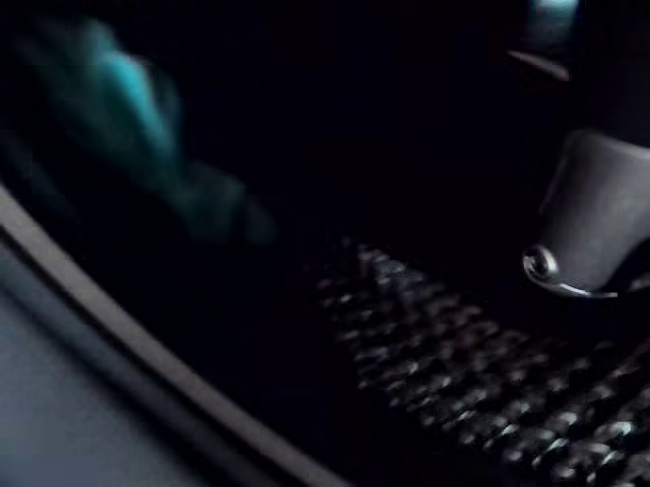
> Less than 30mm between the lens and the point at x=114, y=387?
no
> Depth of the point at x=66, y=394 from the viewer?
In this image, the depth of the point at x=66, y=394 is roughly 46mm.
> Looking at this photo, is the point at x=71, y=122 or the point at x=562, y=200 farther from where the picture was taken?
Depth comparison of the point at x=71, y=122 and the point at x=562, y=200: the farther is the point at x=71, y=122.
